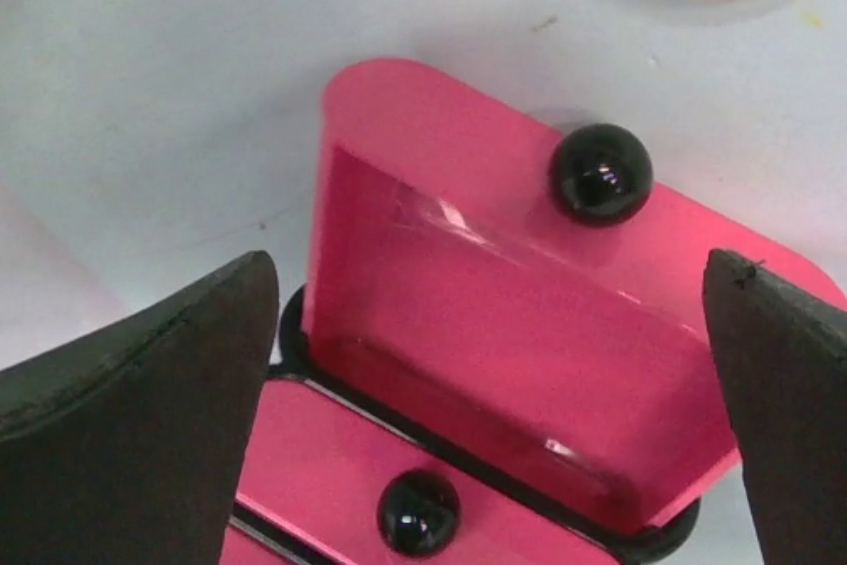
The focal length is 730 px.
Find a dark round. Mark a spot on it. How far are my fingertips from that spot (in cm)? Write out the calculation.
Where the fingertips would meet: at (489, 265), depth ≈ 14.9 cm
Dark round: at (601, 168), depth ≈ 20.0 cm
Ahead = object depth - fingertip depth = 20.0 - 14.9 = 5.1 cm
Right of the fingertips ≈ 3.0 cm
Down from the fingertips ≈ -2.1 cm
Total distance = √(ahead² + right² + down²) = √(5.1² + 3.0² + (-2.1)²) = 6.3 cm
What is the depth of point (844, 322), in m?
0.101
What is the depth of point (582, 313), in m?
0.287
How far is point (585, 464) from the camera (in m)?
0.318
